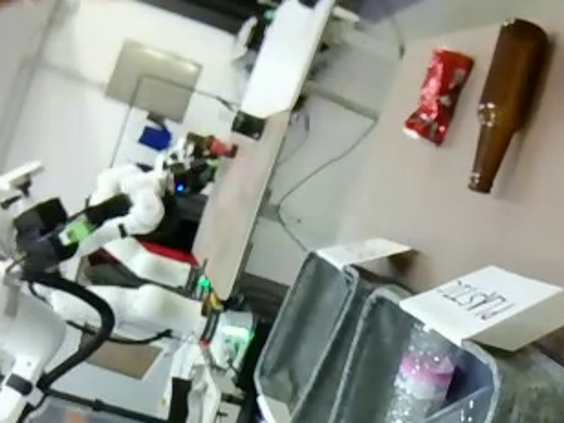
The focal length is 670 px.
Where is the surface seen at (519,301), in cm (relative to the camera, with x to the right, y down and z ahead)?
(17.9, 6.4, 48.1)

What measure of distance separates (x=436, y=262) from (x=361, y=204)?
34.2cm

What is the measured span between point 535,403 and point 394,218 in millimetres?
546

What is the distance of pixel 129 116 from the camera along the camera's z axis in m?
4.95

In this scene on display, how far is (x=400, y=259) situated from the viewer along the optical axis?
0.87 metres

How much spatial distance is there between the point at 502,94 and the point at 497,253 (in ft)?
0.53

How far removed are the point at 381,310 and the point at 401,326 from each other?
27 millimetres

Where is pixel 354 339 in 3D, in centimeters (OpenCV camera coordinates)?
(7.0, 12.3, 63.5)

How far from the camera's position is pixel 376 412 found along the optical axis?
637 mm

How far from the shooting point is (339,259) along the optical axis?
766 millimetres

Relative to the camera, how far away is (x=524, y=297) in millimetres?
482

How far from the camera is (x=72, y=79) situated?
4.95 metres

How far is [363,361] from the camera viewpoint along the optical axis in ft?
2.09

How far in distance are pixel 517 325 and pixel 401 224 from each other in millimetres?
453

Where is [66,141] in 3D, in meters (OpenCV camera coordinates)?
(-1.643, -0.569, 4.969)

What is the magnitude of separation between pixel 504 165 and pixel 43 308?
62.1cm

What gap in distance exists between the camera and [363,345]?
0.64 metres

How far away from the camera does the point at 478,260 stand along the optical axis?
2.205 ft
